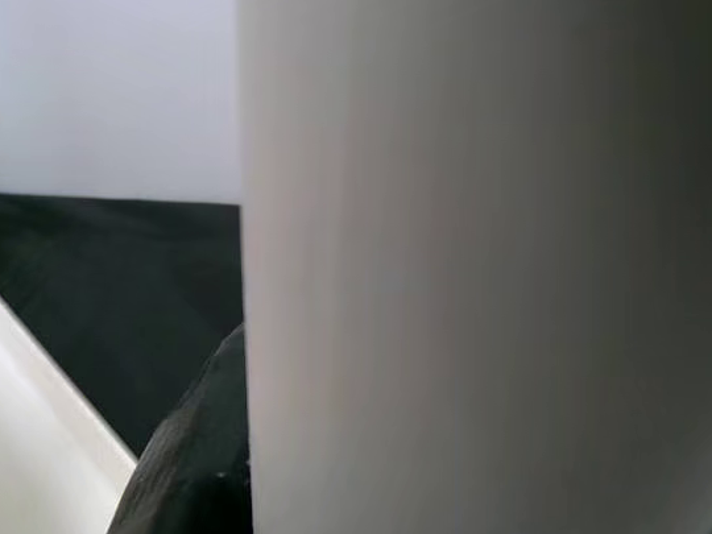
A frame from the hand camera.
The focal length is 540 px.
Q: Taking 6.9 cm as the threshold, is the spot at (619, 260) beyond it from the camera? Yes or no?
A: No.
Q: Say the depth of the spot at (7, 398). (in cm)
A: 28.7
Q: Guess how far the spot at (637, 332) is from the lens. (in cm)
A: 5.3
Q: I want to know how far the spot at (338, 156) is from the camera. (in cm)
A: 5.5
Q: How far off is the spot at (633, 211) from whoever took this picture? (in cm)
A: 5.0
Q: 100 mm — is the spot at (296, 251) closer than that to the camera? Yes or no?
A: Yes.
